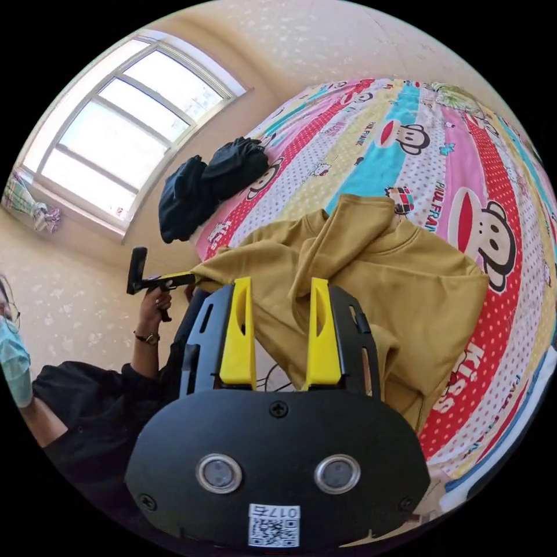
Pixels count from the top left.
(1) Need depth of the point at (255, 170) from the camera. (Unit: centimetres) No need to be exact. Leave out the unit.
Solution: 63
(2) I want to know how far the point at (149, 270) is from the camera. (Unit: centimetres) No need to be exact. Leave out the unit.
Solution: 162
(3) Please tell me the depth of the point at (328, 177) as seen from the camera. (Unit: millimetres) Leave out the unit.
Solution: 436
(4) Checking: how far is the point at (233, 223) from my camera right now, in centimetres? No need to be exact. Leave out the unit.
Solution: 61
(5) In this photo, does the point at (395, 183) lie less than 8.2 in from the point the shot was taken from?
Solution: No
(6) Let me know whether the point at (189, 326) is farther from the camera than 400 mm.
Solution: Yes
